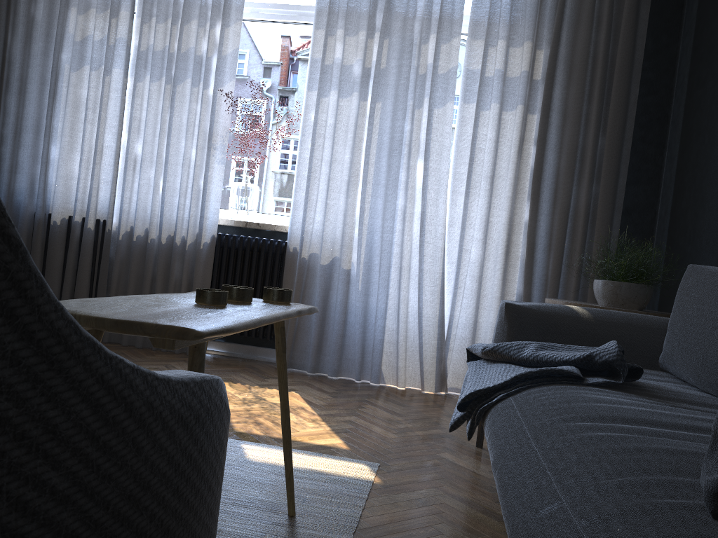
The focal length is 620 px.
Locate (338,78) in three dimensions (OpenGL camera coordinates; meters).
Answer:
(-0.12, 1.16, -3.57)

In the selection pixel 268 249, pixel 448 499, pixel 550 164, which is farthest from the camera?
pixel 268 249

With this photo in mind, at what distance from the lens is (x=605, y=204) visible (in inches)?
131

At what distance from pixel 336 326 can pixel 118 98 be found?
76.3 inches

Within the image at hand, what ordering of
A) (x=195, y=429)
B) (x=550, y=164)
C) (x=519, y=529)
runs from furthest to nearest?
(x=550, y=164) → (x=519, y=529) → (x=195, y=429)

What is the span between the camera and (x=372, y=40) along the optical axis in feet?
11.5

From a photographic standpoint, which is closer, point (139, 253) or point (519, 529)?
point (519, 529)

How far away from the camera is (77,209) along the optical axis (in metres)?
3.81

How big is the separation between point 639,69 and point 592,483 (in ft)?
10.1

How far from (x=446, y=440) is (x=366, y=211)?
1468mm

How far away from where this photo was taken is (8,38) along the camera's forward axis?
152 inches

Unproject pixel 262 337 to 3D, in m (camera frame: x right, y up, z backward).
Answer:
(-0.57, -0.35, -3.68)

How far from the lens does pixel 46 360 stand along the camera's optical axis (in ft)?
0.94

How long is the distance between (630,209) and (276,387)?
219cm

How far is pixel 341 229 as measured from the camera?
3573 millimetres

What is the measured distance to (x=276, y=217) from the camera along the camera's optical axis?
400cm

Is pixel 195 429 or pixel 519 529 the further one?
pixel 519 529

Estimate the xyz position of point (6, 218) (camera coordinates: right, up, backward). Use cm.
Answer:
(-15, 3, -27)

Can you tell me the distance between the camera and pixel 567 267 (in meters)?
3.38

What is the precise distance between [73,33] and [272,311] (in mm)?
3414

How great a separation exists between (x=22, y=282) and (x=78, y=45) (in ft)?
13.5

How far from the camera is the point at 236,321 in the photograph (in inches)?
40.4

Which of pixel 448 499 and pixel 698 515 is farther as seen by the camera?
pixel 448 499
